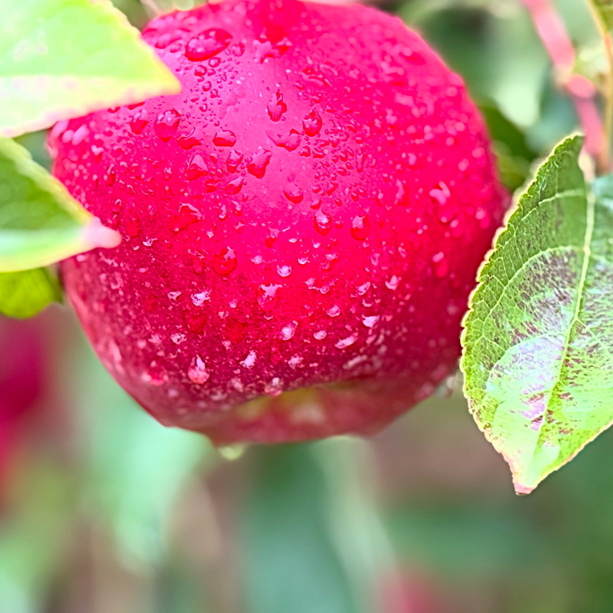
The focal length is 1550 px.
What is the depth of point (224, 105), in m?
0.26
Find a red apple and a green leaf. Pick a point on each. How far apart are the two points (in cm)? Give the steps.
Red apple: pixel (284, 220), depth ~ 25.3 cm
Green leaf: pixel (575, 310), depth ~ 25.4 cm
Difference in the image plane ~ 5.0 cm
Depth difference = 25.4 - 25.3 = 0.1 cm
Total distance = sqrt(difference in the image plane**2 + depth difference**2) = sqrt(5.0**2 + 0.1**2) = 5.0 cm
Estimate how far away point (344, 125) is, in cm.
25.9
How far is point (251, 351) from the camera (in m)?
0.26
